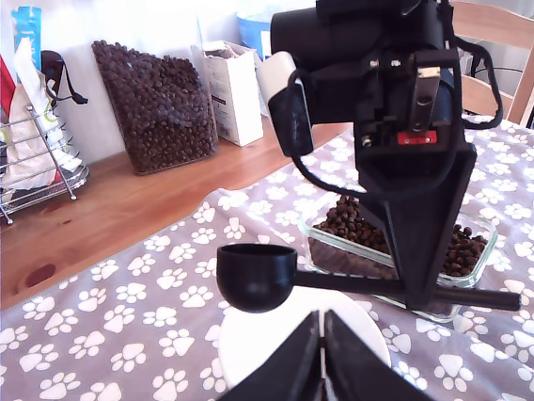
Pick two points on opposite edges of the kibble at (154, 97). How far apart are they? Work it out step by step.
Actual size ≈ 13.4 cm
Edges: (115, 111), (199, 82)
Size in pixels = sqrt((199 - 115)^2 + (111 - 82)^2) = 89 px
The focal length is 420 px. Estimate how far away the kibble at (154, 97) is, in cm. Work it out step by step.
Distance = focal length * actual size / size in pixels = 420 * 13.4 / 89 = 63.2 cm
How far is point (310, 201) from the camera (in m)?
0.592
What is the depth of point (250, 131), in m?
0.741
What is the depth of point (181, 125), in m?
0.659
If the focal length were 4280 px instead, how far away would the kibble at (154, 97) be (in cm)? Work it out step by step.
Distance = focal length * actual size / size in pixels = 4280 * 13.4 / 89 = 644.4 cm
